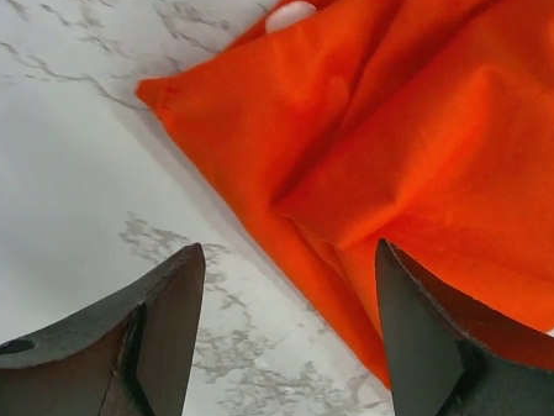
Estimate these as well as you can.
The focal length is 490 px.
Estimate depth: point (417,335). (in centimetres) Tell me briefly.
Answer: The z-distance from the camera to point (417,335) is 10.0 cm.
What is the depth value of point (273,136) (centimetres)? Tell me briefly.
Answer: The estimated depth of point (273,136) from the camera is 20.3 cm.
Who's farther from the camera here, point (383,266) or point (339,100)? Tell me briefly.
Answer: Of point (383,266) and point (339,100), the more distant from the viewpoint is point (339,100).
